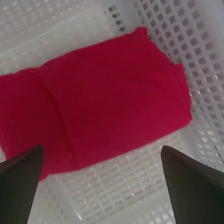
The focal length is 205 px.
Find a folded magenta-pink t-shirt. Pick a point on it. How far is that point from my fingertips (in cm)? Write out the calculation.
Where the fingertips would meet: pixel (100, 152), depth ≈ 14.9 cm
Folded magenta-pink t-shirt: pixel (91, 115), depth ≈ 21.6 cm
Ahead = object depth - fingertip depth = 21.6 - 14.9 = 6.7 cm
Right of the fingertips ≈ -1.0 cm
Down from the fingertips ≈ -3.1 cm
Distance = √(ahead² + right² + down²) = √(6.7² + (-1.0)² + (-3.1)²) = 7.4 cm
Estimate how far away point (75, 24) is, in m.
0.257
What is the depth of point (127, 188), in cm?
29.6
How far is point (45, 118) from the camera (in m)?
0.215
